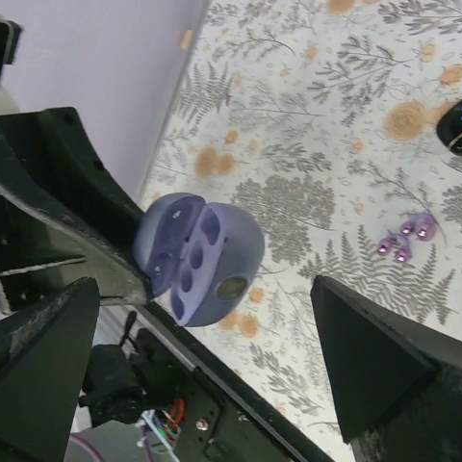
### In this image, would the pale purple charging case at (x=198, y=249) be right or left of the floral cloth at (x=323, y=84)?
Left

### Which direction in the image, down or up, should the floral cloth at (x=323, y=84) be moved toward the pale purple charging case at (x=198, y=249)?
Down

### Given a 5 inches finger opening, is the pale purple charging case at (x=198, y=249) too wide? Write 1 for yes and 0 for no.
0

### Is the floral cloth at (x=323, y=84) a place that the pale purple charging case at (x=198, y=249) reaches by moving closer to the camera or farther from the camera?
Farther

